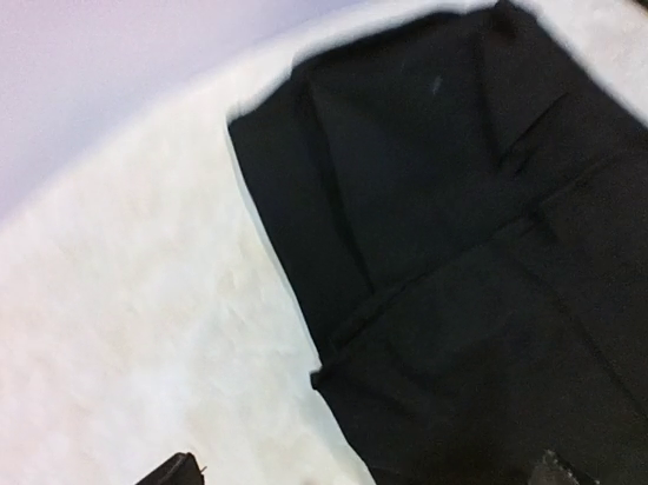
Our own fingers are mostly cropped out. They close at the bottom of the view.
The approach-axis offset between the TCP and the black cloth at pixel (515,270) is 8.8 centimetres.
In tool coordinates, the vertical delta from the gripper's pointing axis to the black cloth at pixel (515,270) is 2.0 centimetres up.
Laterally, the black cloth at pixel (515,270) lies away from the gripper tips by 6.4 centimetres to the right.
